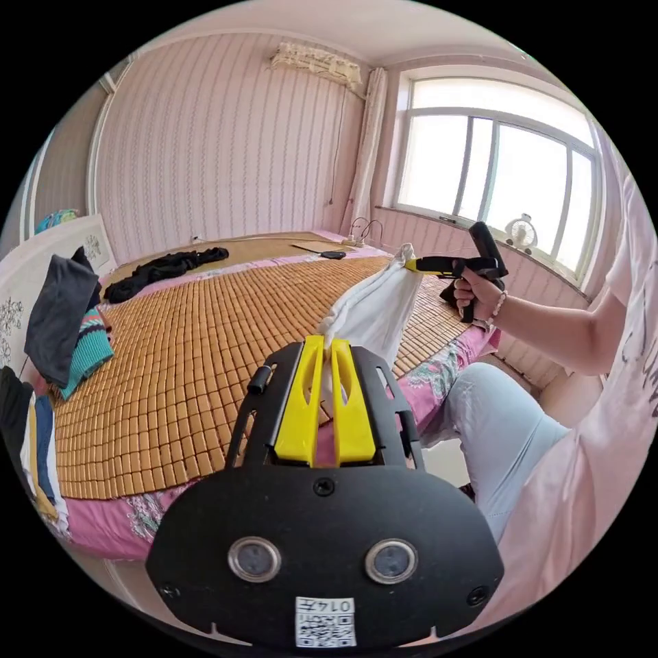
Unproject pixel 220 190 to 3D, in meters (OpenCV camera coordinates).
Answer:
(-1.001, -1.315, 1.267)

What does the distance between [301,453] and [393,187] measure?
2527 millimetres

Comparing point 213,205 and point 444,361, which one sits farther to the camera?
point 213,205

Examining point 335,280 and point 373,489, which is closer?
point 373,489

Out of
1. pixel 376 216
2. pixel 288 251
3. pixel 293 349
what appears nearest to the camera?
pixel 293 349

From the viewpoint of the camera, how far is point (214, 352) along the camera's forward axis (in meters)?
0.424

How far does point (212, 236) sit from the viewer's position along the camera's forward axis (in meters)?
1.469

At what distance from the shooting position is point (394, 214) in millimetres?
1769

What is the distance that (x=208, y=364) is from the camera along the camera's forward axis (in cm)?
38.7

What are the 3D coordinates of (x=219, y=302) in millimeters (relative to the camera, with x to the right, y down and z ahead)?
(-397, -120, 614)

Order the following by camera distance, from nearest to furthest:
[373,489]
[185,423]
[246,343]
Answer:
[373,489], [185,423], [246,343]

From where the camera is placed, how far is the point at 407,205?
1735 millimetres

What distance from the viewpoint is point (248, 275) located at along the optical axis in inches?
32.38

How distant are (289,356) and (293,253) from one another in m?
1.204

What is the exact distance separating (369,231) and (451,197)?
1.002 m

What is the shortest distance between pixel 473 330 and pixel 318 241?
131.6 cm

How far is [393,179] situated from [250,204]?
156.0 cm

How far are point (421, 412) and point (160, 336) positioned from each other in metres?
0.726

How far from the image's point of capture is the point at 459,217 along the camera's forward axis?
1.375 m

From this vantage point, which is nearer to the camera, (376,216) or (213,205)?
(213,205)

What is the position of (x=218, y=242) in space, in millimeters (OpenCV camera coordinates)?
(-968, -803, 1384)

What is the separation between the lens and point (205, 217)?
1335 millimetres

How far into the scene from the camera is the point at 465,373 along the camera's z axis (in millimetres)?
450
